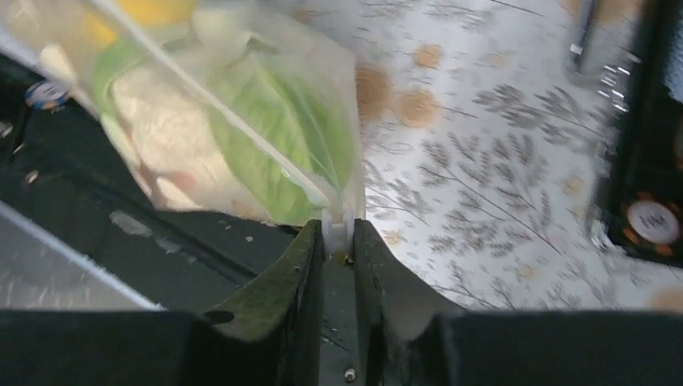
Camera distance of point (461, 66)? Use a full sentence.
From the viewpoint of this photo, point (461, 66) is 0.327 metres away.

I'd like the distance from the camera to point (150, 297). Use a full sentence.
The depth of point (150, 297) is 0.419 metres.

Do you think point (410, 91) or point (264, 137) is closer to the camera? Use a full sentence.
Of point (410, 91) and point (264, 137), the camera is closer to point (264, 137).

depth of point (410, 164)
Use a full sentence.
From the viewpoint of this photo, point (410, 164) is 0.345 metres away.

